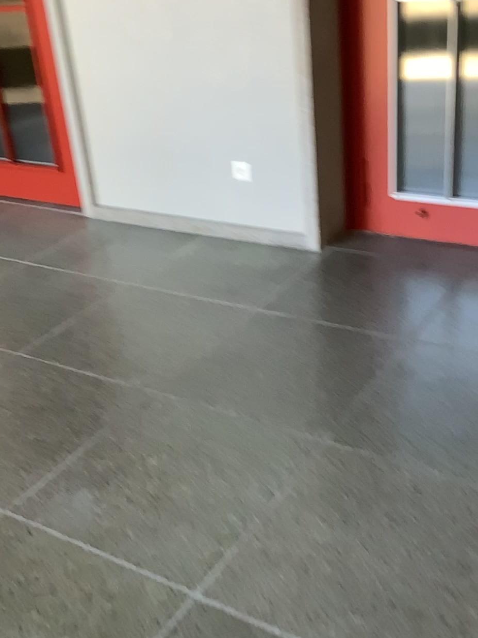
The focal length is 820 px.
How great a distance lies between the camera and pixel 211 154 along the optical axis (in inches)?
157

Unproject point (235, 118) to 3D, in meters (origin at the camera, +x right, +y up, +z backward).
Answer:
(-0.02, 0.94, -3.83)

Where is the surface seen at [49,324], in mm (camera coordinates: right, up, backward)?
(-789, -22, -3419)

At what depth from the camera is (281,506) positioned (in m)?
2.29

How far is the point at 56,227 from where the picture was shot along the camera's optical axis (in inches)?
176

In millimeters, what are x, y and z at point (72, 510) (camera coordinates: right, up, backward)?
(-472, -541, -2353)

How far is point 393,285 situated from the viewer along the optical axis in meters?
3.46

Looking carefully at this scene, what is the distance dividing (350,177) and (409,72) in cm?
57

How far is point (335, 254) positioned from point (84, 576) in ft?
6.90

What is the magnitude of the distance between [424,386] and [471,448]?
363mm

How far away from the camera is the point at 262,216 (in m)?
3.99

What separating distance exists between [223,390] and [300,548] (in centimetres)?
83

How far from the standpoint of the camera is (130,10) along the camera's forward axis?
3.88m

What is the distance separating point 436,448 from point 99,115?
267 centimetres

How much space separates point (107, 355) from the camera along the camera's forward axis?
10.3ft

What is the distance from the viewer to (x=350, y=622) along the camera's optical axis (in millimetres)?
1906

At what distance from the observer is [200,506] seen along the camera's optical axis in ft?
7.63

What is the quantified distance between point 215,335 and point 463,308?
0.97 metres
